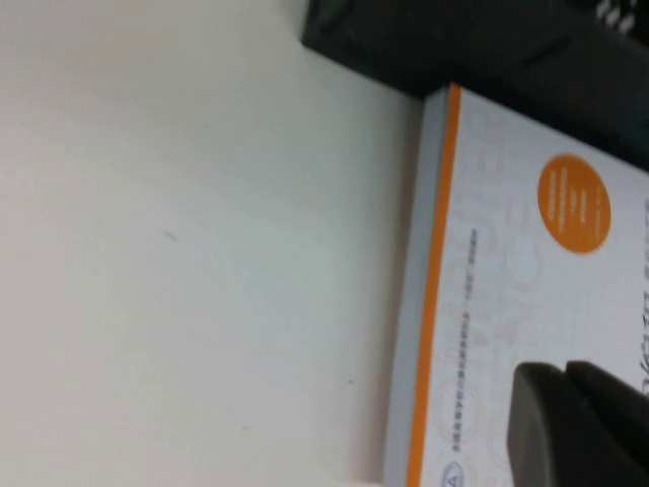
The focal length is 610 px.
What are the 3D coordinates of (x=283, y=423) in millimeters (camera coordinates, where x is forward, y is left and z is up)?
(259, 16, -70)

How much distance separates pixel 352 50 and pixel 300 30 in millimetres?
35

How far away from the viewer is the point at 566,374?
10.5 cm

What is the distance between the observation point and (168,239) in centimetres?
25.0

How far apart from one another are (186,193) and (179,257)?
0.027m

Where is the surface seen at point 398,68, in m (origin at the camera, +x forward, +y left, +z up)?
(0.282, -0.035, 0.086)

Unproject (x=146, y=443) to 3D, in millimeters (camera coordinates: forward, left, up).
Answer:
(228, 64, -69)

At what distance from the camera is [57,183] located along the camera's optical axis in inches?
9.08

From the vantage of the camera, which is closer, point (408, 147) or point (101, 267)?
point (101, 267)

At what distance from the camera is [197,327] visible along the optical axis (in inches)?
9.79

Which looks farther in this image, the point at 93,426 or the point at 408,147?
the point at 408,147

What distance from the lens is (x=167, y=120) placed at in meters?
0.259

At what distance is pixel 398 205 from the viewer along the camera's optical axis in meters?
0.316

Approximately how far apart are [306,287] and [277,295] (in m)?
0.016

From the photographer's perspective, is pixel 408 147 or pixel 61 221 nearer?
pixel 61 221

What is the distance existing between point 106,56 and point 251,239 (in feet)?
0.309

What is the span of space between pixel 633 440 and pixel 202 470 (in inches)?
7.19

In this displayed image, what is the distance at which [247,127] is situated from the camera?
27.9 centimetres

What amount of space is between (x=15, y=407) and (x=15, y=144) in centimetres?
9.3

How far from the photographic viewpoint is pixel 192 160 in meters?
0.261

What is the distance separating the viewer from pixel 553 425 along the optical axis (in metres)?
0.087
